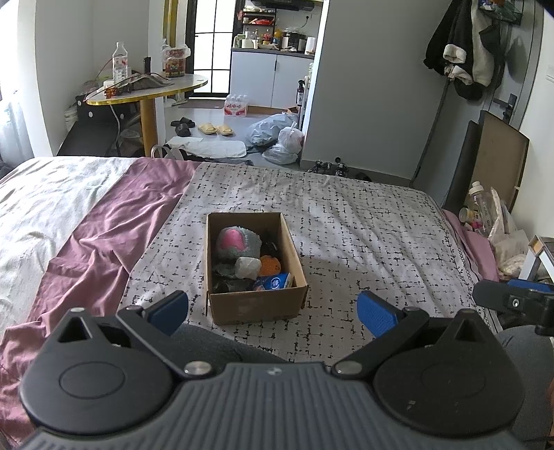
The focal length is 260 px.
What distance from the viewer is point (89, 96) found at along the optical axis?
746 mm

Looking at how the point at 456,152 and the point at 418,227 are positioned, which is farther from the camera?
the point at 456,152

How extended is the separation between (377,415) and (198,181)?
0.78 meters

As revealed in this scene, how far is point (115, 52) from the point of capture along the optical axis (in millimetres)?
705

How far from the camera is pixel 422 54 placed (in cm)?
114.8

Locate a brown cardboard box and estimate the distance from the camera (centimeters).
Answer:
(258, 308), 39.1 centimeters

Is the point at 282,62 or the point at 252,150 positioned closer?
the point at 252,150

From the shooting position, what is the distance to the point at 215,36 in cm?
240.8

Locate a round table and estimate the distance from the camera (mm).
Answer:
[179, 84], 841 mm

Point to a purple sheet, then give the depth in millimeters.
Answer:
[97, 235], 533 millimeters

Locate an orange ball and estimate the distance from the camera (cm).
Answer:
(269, 265), 48.3 cm

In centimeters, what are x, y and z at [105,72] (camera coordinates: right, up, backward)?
(-106.5, 101.2, -113.8)

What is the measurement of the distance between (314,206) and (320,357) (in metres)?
0.43

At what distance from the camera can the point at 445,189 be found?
1.36 m

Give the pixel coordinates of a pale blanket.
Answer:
[42,194]

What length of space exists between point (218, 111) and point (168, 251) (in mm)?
2525

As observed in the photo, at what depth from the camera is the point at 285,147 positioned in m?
1.74

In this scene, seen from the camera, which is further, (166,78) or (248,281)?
(166,78)

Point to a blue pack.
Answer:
[275,282]

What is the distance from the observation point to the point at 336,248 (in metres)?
0.59

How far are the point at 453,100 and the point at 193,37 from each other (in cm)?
288.9

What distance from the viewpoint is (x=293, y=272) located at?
0.44 meters

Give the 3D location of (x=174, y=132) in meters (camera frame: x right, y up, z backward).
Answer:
(-0.903, 0.908, -2.108)
